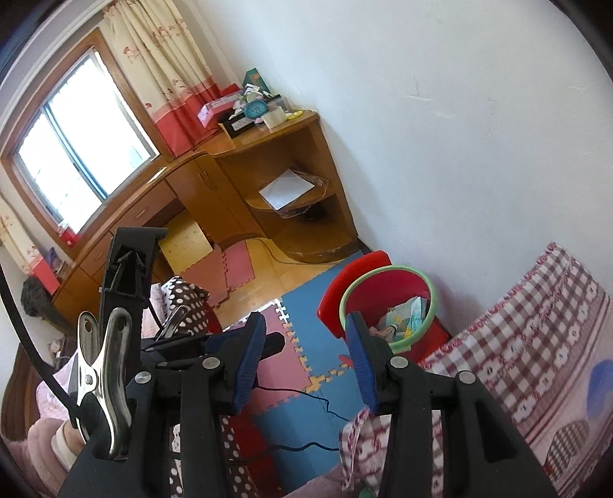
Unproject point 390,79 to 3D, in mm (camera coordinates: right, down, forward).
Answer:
(166, -354, 349)

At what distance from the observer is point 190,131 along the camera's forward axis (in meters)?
1.405

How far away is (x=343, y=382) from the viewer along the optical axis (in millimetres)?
908

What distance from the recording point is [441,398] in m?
0.063

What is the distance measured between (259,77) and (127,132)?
134.6cm

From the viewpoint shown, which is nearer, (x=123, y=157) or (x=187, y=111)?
(x=187, y=111)

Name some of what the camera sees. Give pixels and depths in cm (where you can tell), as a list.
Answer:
- small teal clock (254,109): 91.1 cm
- wooden corner bench (268,172): 123.6 cm
- floral curtain (164,64)
- window (80,153)

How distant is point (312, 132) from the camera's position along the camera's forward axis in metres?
0.815

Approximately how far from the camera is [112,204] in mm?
1527

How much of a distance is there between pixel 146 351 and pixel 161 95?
1.830m

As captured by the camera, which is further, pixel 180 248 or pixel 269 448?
pixel 180 248

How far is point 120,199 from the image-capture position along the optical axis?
154.5cm

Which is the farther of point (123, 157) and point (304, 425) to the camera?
point (123, 157)

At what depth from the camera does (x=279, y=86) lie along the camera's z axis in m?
0.869

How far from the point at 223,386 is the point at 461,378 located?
0.282 ft

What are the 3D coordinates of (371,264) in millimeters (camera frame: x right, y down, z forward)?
(189, 22, 677)

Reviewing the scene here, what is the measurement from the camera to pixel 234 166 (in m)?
1.135

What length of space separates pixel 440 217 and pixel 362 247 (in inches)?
29.97
